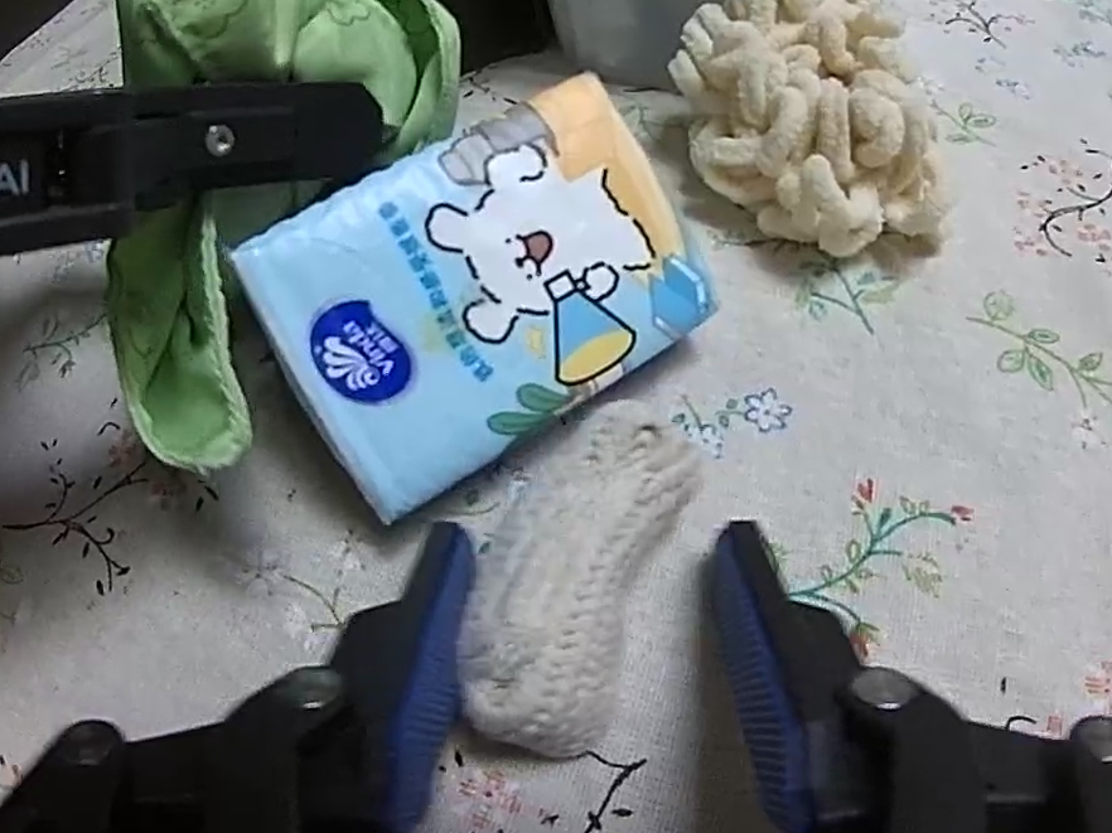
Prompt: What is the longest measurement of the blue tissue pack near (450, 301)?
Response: approx. 3 inches

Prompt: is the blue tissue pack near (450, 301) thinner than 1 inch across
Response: no

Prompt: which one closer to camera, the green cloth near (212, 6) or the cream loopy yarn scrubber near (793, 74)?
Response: the green cloth

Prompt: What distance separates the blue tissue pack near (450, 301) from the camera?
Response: approx. 5 inches

